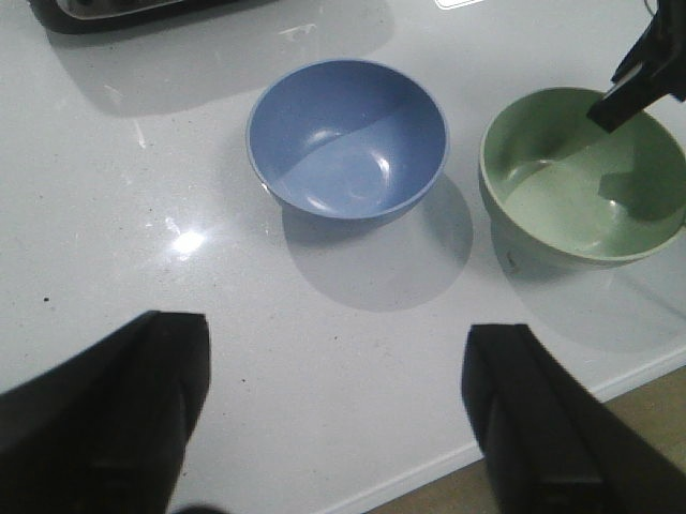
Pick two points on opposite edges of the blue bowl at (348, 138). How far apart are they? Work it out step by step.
True span: about 13.1 cm
Edge pixels: (248, 139), (447, 139)
Span in pixels = 447 - 248 = 199 px
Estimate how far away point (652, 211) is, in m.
0.347
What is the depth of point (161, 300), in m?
0.349
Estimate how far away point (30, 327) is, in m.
0.340
